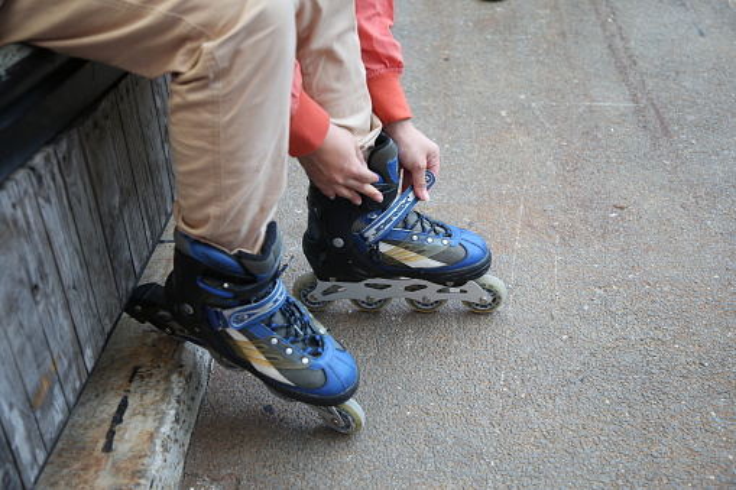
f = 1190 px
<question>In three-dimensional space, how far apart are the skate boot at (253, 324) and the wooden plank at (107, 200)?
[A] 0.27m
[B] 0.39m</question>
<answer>A</answer>
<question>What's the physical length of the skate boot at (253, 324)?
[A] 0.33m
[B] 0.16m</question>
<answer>A</answer>
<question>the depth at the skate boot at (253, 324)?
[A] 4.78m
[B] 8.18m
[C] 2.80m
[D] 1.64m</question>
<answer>D</answer>
